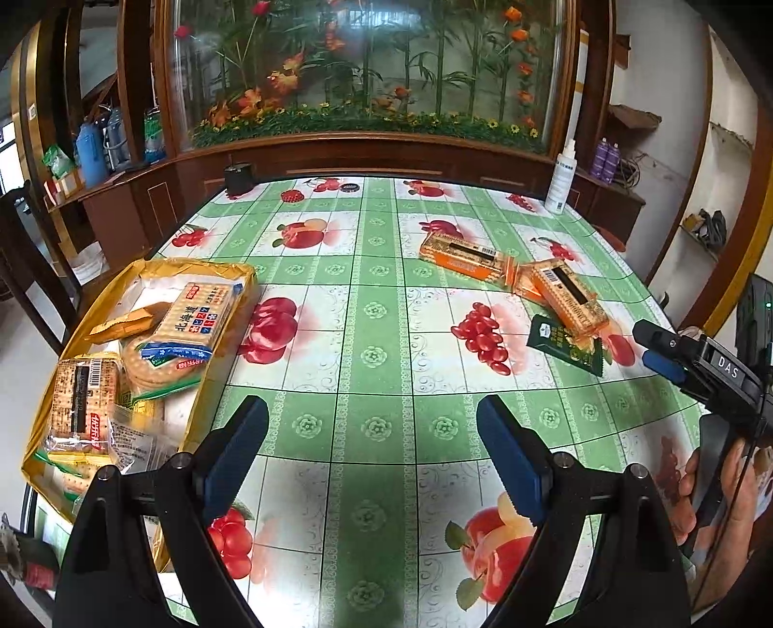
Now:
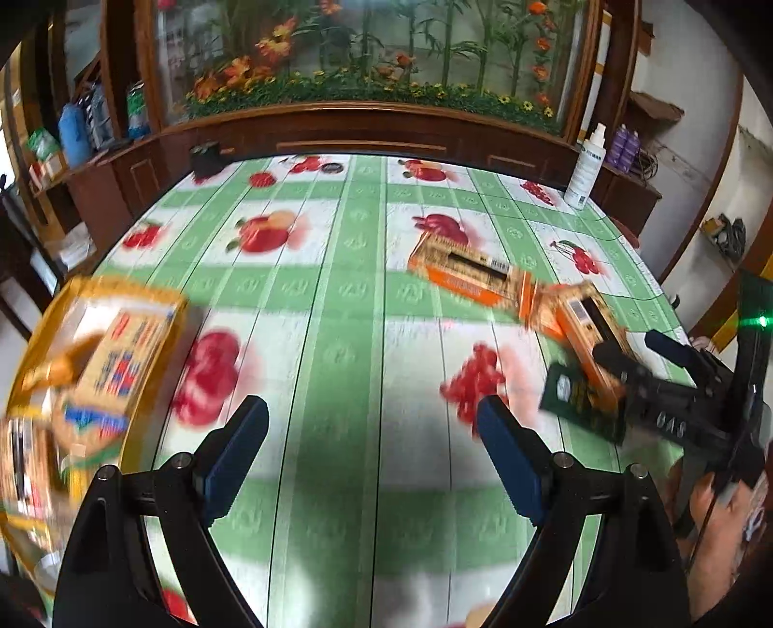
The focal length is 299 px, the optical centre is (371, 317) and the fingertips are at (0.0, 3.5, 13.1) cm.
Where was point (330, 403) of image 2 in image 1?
[371, 340]
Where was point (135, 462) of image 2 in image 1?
[211, 388]
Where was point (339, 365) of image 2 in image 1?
[375, 316]
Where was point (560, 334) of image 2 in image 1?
[538, 295]
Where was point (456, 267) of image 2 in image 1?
[455, 252]
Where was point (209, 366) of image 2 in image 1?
[272, 321]
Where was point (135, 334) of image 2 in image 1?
[208, 296]
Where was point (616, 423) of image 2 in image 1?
[592, 357]
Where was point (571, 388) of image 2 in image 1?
[551, 331]
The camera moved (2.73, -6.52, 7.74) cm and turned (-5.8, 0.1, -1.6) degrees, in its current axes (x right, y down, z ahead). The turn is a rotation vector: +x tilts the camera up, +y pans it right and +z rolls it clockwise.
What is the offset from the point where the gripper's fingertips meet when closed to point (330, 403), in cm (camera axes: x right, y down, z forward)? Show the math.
Match in image 1: (371, 340)
Lens distortion: small
Without the rotation = (371, 340) rotated by (5.8, -0.1, 1.6) degrees = (370, 310)
Shift in y = 310 - 403 = -93 px
Pixels from centre = 310 - 317 = -7 px
Depth = (focal length * move down - pixels from centre * move ahead) / shift = (299 * (-6.52) - (-7) * 7.74) / (-93) = (-1949.48 - (-54.18)) / (-93) = -1895.3 / (-93) = 20.4 cm
Right of the camera: about -2.9 cm
Down from the camera: about 6.1 cm
From the fingertips = (right, down, depth) - fingertips = (-2.9, 6.1, 20.4) - (0.0, 3.5, 13.1) = (-2.9, 2.6, 7.3) cm
Between the fingers? no
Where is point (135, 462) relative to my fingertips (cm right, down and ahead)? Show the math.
Match in image 1: (211, 388)
Lens distortion: too large to triangulate
Estimated depth: about 12.8 cm
Right of the camera: about -15.1 cm
Down from the camera: about 9.3 cm
From the fingertips = (right, down, depth) - fingertips = (-15.1, 9.3, 12.8) - (0.0, 3.5, 13.1) = (-15.1, 5.8, -0.3) cm
Between the fingers? no
